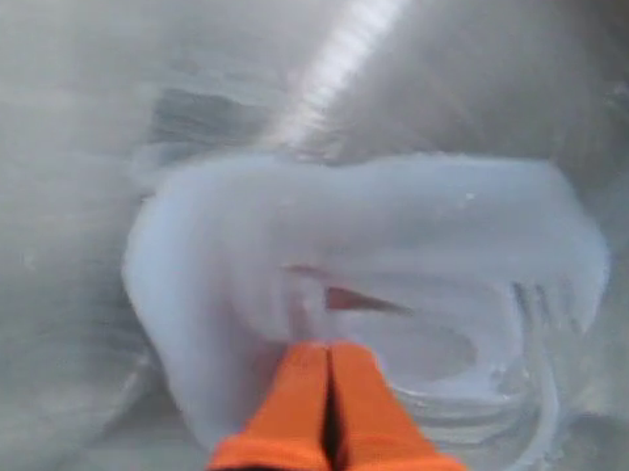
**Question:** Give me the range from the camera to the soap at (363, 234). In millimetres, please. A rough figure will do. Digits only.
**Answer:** 117

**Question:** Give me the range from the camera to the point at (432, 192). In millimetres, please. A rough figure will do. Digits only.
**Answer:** 117

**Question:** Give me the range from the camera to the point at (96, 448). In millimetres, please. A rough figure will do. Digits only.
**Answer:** 122

